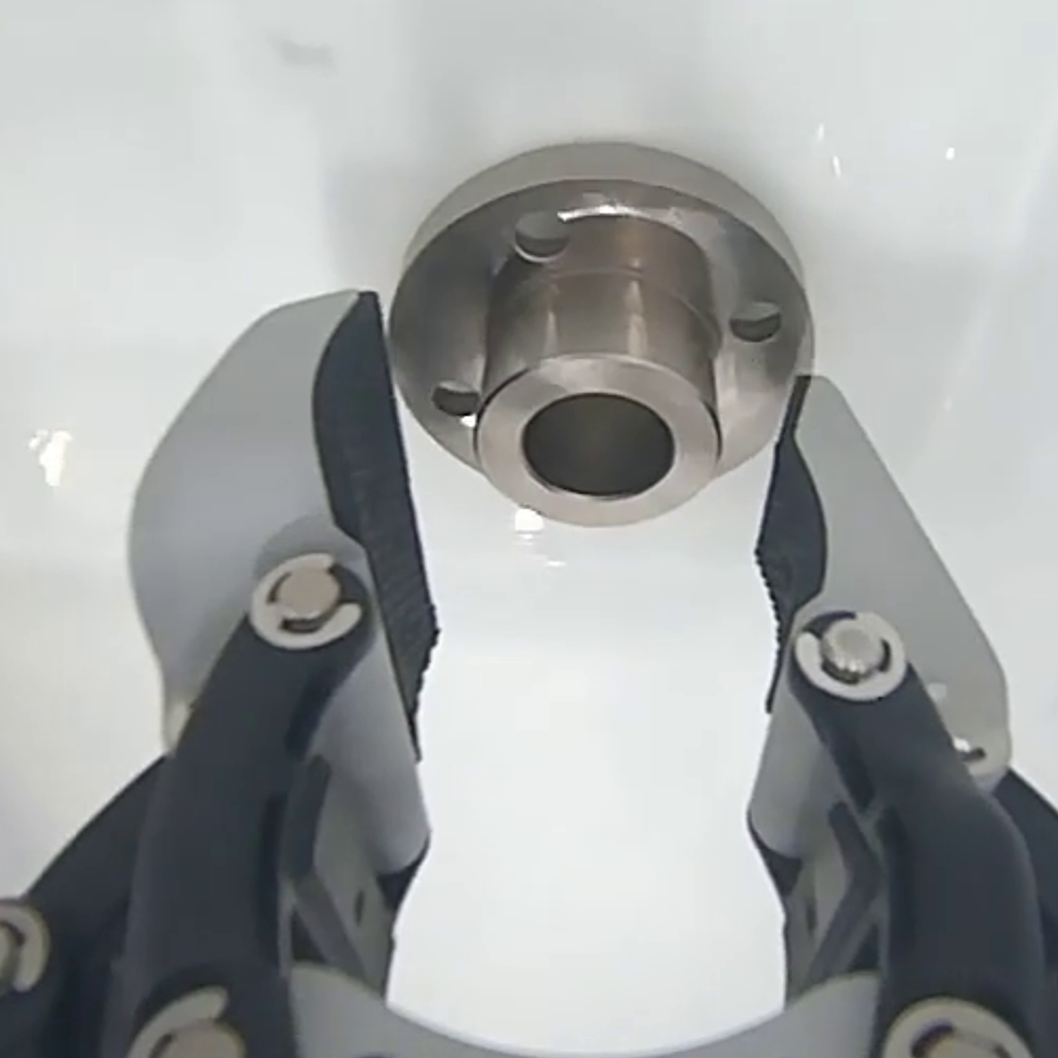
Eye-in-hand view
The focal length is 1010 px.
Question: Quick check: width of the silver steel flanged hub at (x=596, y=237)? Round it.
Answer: about 5 centimeters

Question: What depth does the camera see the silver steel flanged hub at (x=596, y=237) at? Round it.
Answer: about 12 centimeters

